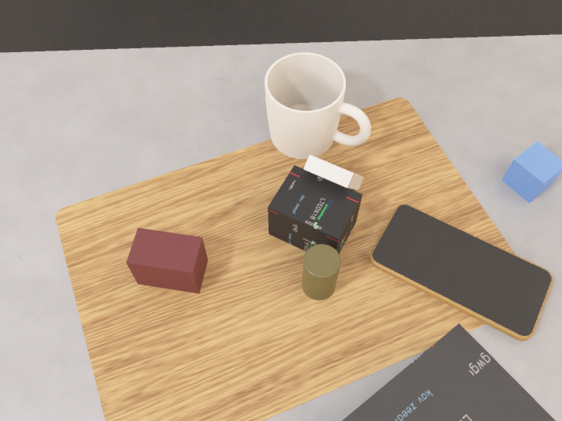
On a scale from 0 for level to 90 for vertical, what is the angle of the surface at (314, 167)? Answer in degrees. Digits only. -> 34
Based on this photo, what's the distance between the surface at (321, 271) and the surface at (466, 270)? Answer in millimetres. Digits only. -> 134
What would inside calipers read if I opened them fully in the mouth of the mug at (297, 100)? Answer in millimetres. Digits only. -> 68
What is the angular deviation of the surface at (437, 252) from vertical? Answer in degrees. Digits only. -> 90
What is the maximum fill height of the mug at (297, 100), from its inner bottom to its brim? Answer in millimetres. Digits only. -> 65
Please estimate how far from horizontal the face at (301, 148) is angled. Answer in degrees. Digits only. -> 85
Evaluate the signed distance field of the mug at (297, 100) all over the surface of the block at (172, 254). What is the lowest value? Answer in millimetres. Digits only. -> 130
